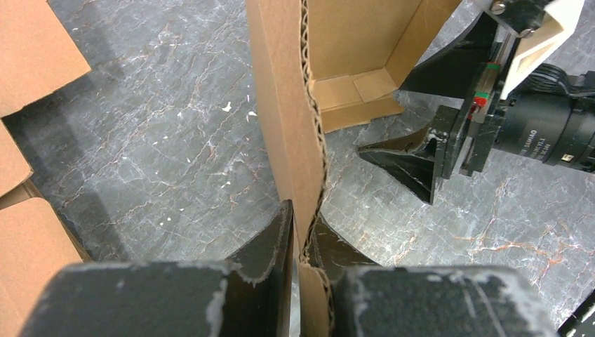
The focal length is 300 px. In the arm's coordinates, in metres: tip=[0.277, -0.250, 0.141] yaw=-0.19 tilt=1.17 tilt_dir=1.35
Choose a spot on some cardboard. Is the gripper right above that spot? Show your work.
Cardboard: at (42, 60)
Spot straight below the gripper: (298, 207)
Offset right in the image ~ -0.197 m
Offset up in the image ~ 0.126 m
Image right, in the arm's axes = (cos(yaw), sin(yaw)) = (cos(-0.19), sin(-0.19)) = (0.982, -0.189)
Image up, in the arm's axes = (-sin(yaw), cos(yaw)) = (0.189, 0.982)
Move = offset right * image right + offset up * image up = -0.197 * (0.982, -0.189) + 0.126 * (0.189, 0.982) = (-0.170, 0.161) m
Target = tip + move = (0.277, -0.250) + (-0.170, 0.161) = (0.107, -0.089) m
Length of the move = sqrt((-0.170)**2 + 0.161**2) = 0.234 m
Lined up (within 0.02 m)? 0.234 >= 0.02, so no
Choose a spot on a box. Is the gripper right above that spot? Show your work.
Box: at (337, 49)
Spot straight below the gripper: (298, 207)
Offset right in the image ~ 0.040 m
Offset up in the image ~ 0.152 m
Image right, in the arm's axes = (cos(yaw), sin(yaw)) = (cos(-0.19), sin(-0.19)) = (0.982, -0.189)
Image up, in the arm's axes = (-sin(yaw), cos(yaw)) = (0.189, 0.982)
Move = offset right * image right + offset up * image up = 0.040 * (0.982, -0.189) + 0.152 * (0.189, 0.982) = (0.068, 0.142) m
Target = tip + move = (0.277, -0.250) + (0.068, 0.142) = (0.345, -0.108) m
Length of the move = sqrt(0.068**2 + 0.142**2) = 0.157 m
Lined up (within 0.02 m)? 0.157 >= 0.02, so no
